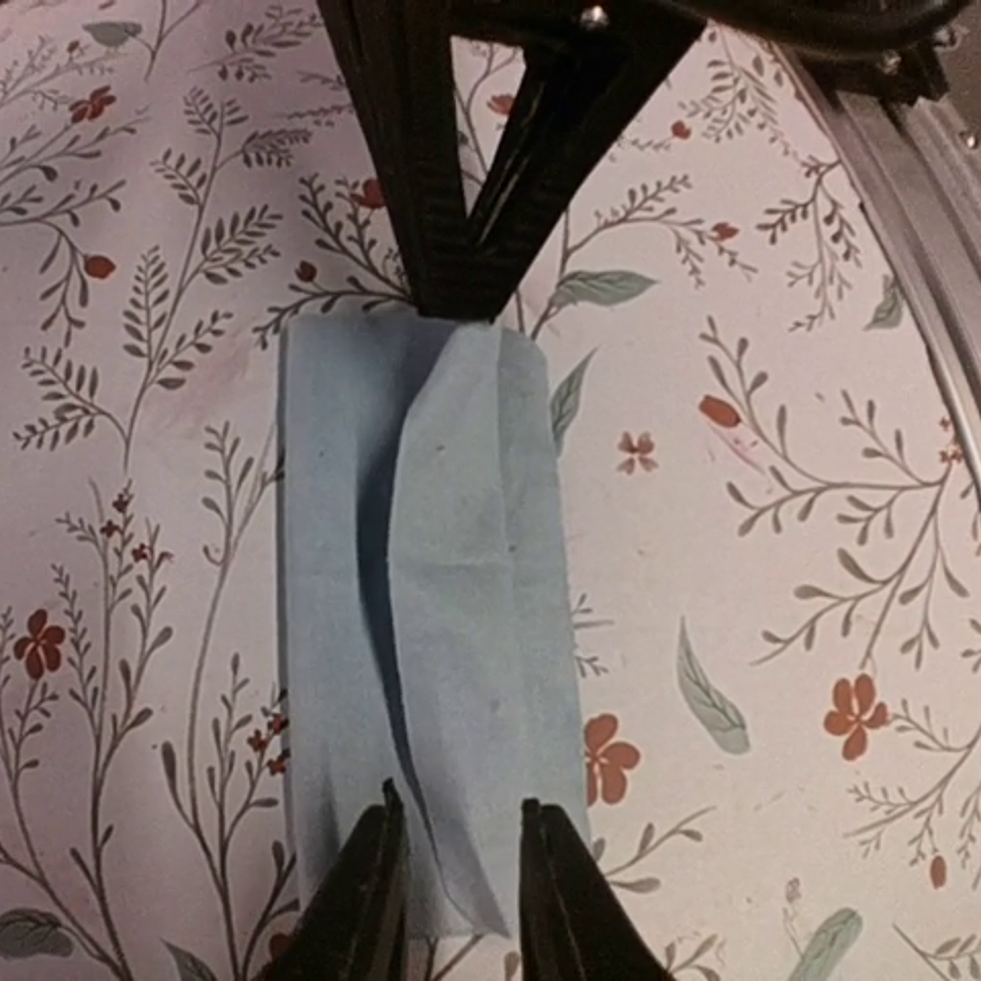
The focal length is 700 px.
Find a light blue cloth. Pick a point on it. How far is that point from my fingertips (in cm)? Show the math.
Where the fingertips would meet: at (464, 833), depth ≈ 9.4 cm
Light blue cloth: at (430, 644), depth ≈ 13.6 cm
Forward = object depth - fingertip depth = 13.6 - 9.4 = 4.2 cm
Right of the fingertips ≈ -0.7 cm
Down from the fingertips ≈ -1.9 cm
Distance = √(forward² + right² + down²) = √(4.2² + (-0.7)² + (-1.9)²) = 4.7 cm
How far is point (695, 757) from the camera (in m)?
0.13
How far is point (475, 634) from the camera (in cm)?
13.8
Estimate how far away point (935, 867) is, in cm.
12.3
